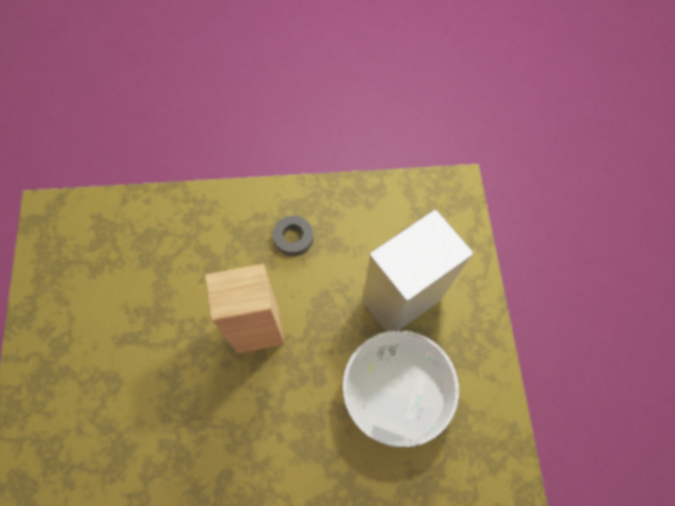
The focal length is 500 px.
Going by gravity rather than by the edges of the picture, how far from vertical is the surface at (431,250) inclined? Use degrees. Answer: 90 degrees
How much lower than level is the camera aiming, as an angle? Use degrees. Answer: 66 degrees
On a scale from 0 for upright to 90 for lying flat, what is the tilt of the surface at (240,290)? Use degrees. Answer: 90 degrees
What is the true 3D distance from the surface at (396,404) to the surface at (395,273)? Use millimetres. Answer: 214 mm
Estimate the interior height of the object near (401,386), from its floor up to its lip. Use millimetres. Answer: 54 mm
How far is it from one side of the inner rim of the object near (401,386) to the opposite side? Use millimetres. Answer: 145 mm
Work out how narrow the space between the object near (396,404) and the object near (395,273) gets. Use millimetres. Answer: 6 mm
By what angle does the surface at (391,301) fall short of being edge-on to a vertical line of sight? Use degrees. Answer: 0 degrees
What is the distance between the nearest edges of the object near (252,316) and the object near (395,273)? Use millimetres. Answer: 124 mm
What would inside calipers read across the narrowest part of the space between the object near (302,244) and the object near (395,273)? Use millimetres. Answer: 114 mm
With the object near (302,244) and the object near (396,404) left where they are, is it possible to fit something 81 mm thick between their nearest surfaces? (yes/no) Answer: Yes
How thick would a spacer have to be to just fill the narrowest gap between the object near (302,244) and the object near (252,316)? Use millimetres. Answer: 86 mm
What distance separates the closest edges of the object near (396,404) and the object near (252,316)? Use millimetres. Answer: 99 mm
